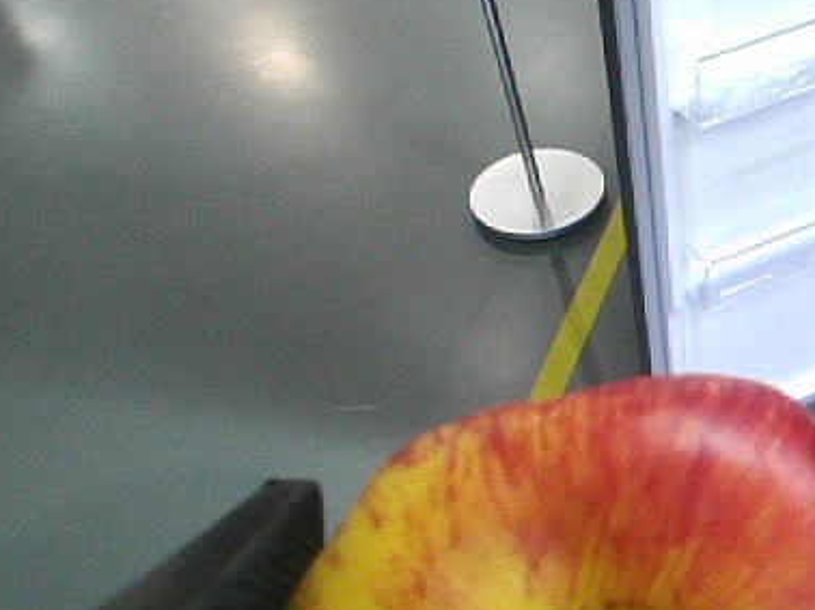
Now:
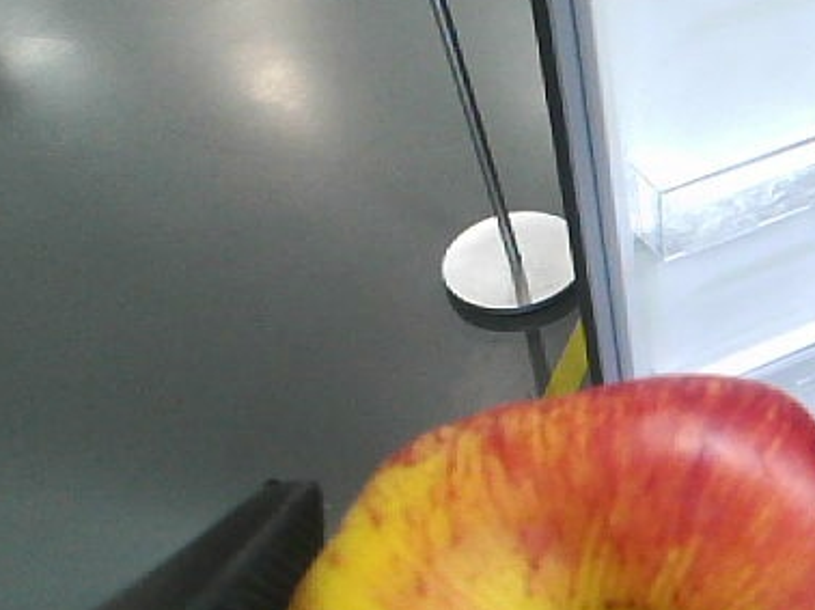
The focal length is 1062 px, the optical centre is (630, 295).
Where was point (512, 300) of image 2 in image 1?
[536, 226]
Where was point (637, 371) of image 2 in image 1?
[672, 240]
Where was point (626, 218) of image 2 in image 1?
[665, 92]
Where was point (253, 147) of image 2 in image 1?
[278, 98]
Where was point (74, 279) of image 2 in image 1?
[115, 217]
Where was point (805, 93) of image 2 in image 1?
out of view
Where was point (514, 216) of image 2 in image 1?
[537, 152]
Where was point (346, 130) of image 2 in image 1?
[366, 81]
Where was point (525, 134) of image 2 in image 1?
[537, 82]
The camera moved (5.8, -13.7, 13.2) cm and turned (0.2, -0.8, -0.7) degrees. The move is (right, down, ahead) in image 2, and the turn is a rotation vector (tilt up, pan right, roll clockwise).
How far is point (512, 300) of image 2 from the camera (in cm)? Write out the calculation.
Same point in image 1: (536, 226)
Lens distortion: small
Without the rotation = (536, 226) rotated by (-0.2, 0.8, 0.7) degrees = (552, 229)
Shift in y = 229 − 300 = -71 px
Pixels from centre = 229 − 295 = -66 px
Depth = (focal length × move down − pixels from centre × move ahead) / shift = (1062 × (-13.7) − (-66) × 13.2) / (-71) = (-14549.4 − (-871.2)) / (-71) = -13678.2 / (-71) = 192.7 cm
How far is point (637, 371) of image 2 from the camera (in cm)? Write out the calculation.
Same point in image 1: (672, 240)
Lens distortion: small
Without the rotation = (672, 240) rotated by (-0.2, 0.8, 0.7) degrees = (687, 244)
Shift in y = 244 − 371 = -127 px
Pixels from centre = 244 − 295 = -51 px
Depth = (focal length × move down − pixels from centre × move ahead) / shift = (1062 × (-13.7) − (-51) × 13.2) / (-127) = (-14549.4 − (-673.2)) / (-127) = -13876.2 / (-127) = 109.3 cm
